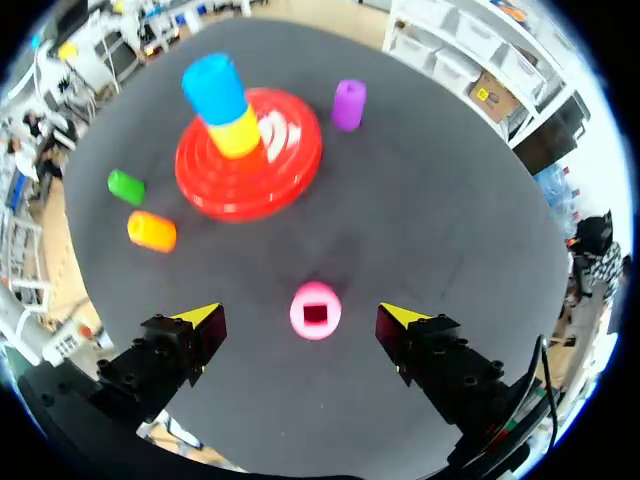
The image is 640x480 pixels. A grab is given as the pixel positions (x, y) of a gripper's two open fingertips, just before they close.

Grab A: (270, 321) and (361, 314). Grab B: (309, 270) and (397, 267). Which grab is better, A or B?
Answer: A

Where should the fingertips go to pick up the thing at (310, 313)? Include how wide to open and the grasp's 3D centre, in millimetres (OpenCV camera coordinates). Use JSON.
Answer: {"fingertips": [[282, 308], [348, 305]], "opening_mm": 54, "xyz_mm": [6, 60, 165]}

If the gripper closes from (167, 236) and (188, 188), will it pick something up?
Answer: No

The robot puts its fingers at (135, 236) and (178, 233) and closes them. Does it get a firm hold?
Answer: Yes

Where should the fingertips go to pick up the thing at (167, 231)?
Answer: [[150, 256], [162, 209]]

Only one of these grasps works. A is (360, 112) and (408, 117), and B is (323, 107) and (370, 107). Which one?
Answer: B

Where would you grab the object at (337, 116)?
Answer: [[325, 103], [370, 112]]

